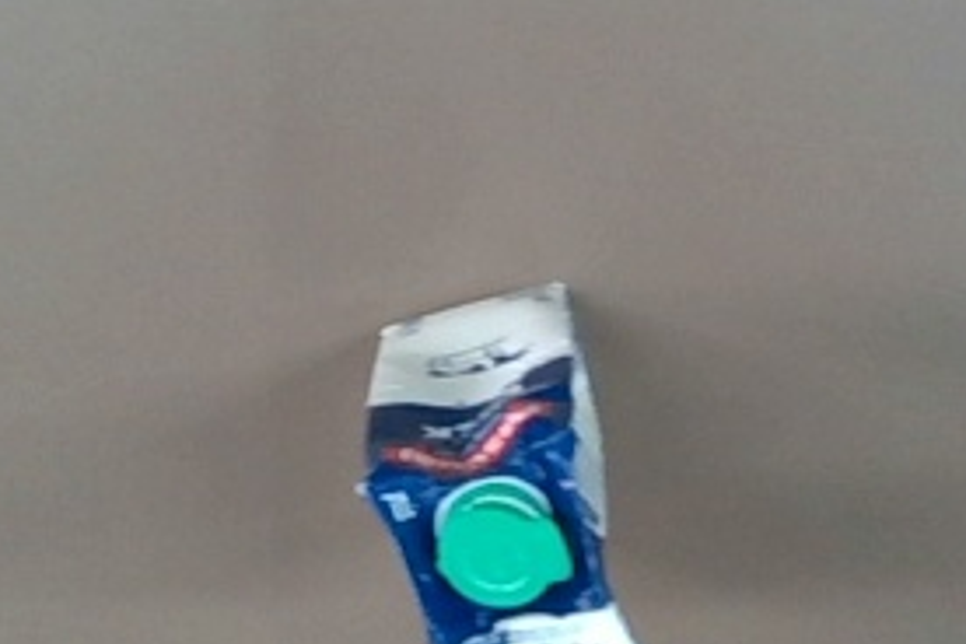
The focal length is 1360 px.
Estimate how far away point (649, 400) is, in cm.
55.0
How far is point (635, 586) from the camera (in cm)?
57.0
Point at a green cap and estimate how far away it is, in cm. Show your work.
Pixel: (505, 554)
Opposite edges: (469, 483), (524, 604)
Size in the image = √((524 - 469)² + (604 - 483)²) = 133 px
Real size ≈ 3.5 cm
Distance = focal length · real size / size in the image = 1360 · 3.5 / 133 = 35.8 cm
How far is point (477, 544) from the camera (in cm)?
35.6
